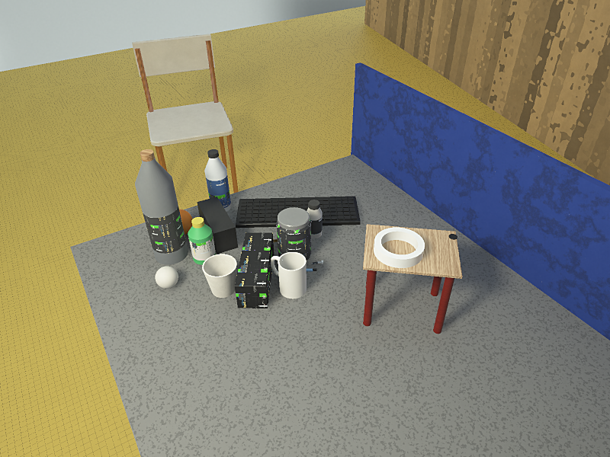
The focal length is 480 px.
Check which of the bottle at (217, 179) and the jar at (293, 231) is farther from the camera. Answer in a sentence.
Of the bottle at (217, 179) and the jar at (293, 231), the one farther from the camera is the bottle.
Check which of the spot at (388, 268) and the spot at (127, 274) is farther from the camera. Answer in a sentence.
Of the spot at (388, 268) and the spot at (127, 274), the one farther from the camera is the spot at (127, 274).
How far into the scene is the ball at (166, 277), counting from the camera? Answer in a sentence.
The scene depth at the ball at (166, 277) is 116.6 centimeters.
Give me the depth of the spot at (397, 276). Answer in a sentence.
The distance between the camera and the spot at (397, 276) comes out to 122.2 centimeters.
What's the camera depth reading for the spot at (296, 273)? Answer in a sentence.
From where the picture was taken, the spot at (296, 273) is about 111.7 centimeters away.
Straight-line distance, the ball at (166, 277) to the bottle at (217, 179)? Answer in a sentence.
The distance separating the ball at (166, 277) and the bottle at (217, 179) is roughly 34.3 centimeters.
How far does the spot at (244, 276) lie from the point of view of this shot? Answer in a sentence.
The z-distance from the camera to the spot at (244, 276) is 112.3 centimeters.
